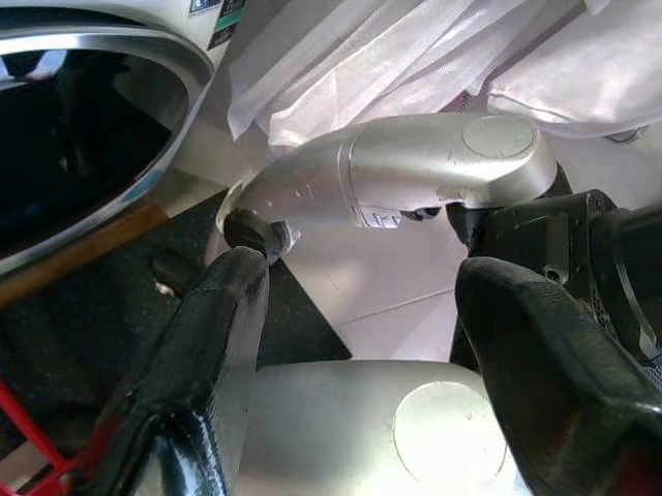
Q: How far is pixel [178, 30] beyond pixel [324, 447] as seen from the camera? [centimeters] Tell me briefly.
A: Just about 23 cm.
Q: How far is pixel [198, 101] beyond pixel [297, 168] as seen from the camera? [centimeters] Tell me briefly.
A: Just about 12 cm.
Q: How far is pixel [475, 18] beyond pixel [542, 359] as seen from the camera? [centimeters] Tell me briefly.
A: Just about 34 cm.
